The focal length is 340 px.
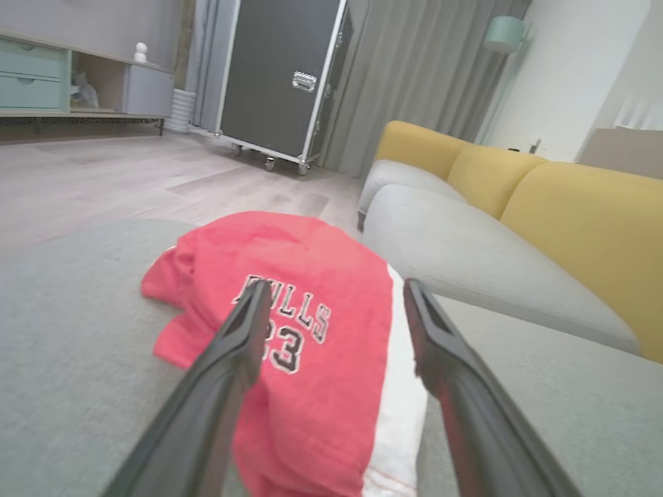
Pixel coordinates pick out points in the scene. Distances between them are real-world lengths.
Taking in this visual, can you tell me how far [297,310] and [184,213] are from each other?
4.515 feet

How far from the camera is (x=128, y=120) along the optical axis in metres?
2.877

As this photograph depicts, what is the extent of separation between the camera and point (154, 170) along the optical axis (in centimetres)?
186.4

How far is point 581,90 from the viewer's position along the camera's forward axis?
1.838 metres

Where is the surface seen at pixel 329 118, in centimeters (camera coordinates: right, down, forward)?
(-2.3, -124.5, 328.1)

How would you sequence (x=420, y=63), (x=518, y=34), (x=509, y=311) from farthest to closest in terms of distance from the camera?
1. (x=420, y=63)
2. (x=518, y=34)
3. (x=509, y=311)

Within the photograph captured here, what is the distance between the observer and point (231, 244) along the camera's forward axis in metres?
0.241

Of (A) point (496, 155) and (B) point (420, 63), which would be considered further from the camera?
(B) point (420, 63)

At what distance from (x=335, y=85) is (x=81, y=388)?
325.0cm

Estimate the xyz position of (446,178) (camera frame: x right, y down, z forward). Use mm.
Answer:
(935, -569, 2758)

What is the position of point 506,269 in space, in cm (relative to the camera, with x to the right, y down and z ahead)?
(39.1, 4.7, 74.4)

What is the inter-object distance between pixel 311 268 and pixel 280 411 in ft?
0.334

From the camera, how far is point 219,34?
130.80 inches

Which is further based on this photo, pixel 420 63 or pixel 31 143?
pixel 420 63

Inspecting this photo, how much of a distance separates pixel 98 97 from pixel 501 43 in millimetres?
3050

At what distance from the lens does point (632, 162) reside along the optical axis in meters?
1.352

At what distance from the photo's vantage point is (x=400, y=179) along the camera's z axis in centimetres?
182.7

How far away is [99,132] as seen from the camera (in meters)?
2.272

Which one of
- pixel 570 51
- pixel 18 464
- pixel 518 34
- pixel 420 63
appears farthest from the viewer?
pixel 420 63

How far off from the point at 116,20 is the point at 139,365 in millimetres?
2997

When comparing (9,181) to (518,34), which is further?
(518,34)

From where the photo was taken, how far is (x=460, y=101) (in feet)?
11.066

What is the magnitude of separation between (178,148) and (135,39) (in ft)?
3.044
